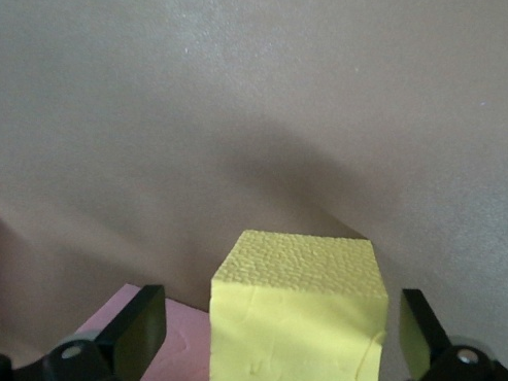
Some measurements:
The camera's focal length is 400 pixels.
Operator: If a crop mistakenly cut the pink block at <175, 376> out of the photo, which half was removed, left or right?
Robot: Left.
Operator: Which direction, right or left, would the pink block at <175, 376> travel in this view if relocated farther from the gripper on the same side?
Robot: Left.
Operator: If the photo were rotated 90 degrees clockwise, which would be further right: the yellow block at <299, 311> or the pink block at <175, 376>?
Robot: The yellow block.
